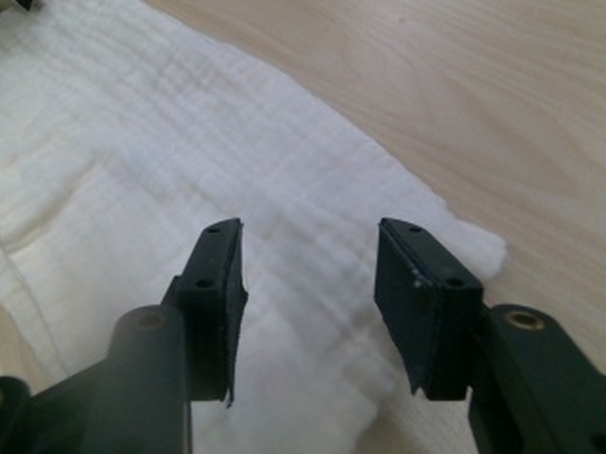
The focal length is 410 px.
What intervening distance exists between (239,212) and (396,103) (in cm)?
8.1

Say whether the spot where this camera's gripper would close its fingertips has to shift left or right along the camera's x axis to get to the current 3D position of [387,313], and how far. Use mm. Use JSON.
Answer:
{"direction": "right", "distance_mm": 18}

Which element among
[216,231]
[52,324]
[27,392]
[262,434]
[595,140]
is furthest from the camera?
[595,140]

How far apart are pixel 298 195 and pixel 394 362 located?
67mm

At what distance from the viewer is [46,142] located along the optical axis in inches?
7.02

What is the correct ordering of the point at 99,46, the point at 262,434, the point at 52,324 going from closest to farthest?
the point at 262,434 → the point at 52,324 → the point at 99,46

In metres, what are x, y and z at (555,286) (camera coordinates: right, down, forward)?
(0.078, 0.018, 0.133)

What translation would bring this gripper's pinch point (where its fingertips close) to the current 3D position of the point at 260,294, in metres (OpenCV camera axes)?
(-0.015, 0.016, 0.025)

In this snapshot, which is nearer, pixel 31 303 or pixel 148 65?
pixel 31 303

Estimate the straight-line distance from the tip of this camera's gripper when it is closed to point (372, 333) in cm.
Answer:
3.7

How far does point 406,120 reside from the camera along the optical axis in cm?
17.1

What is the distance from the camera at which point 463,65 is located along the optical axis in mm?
184

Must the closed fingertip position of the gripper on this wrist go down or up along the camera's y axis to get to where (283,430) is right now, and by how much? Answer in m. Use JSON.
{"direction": "down", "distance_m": 0.052}

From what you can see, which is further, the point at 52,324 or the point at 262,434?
the point at 52,324

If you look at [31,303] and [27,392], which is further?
[31,303]

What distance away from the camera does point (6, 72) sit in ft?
0.68

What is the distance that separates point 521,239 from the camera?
0.14 metres

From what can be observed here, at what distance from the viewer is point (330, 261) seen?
14.1 centimetres

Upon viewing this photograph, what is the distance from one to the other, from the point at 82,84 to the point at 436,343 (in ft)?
0.67

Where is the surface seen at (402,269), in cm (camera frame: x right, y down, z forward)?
(2.0, 0.8, 8.4)

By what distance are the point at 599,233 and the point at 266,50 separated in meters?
0.16

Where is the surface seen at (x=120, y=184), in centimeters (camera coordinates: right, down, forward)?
(-7.5, -1.7, 16.3)

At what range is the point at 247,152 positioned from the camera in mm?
167

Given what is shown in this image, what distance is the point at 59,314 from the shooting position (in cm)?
13.9

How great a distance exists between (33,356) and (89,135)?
0.10m

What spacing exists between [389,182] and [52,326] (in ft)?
0.43

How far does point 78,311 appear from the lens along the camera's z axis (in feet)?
0.46
